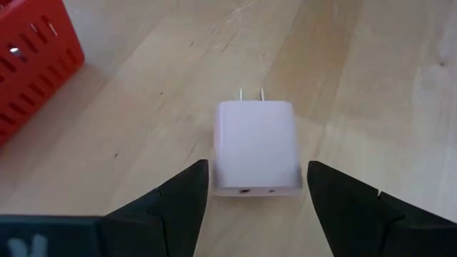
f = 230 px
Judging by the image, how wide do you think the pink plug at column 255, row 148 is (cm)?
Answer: roughly 4 cm
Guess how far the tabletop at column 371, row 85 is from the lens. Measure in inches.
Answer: Looks like 6 in.
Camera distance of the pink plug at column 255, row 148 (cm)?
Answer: 11 cm.
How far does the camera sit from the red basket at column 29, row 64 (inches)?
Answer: Estimated at 5 in.
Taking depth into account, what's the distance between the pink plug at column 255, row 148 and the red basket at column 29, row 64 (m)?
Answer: About 0.13 m, straight-line.
